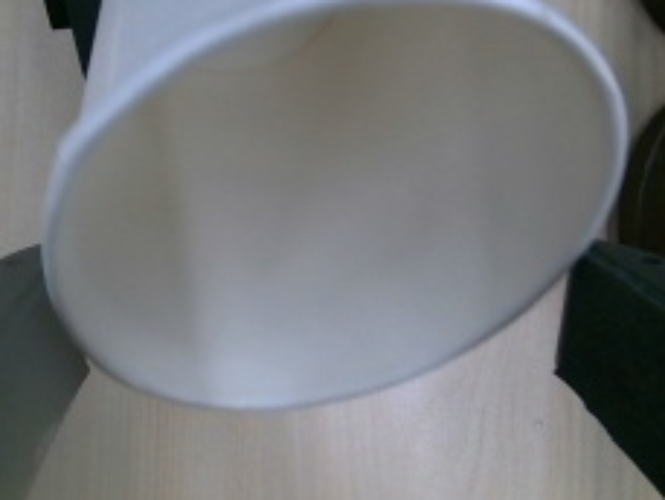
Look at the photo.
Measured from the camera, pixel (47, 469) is 0.19 m away.
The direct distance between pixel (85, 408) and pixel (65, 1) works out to 0.12 m.
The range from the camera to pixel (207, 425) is 0.20 m.
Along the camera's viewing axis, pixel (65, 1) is 0.12 m out.
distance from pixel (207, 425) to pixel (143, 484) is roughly 0.03 m
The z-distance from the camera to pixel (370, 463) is 0.20 m.
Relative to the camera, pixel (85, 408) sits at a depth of 0.19 m.
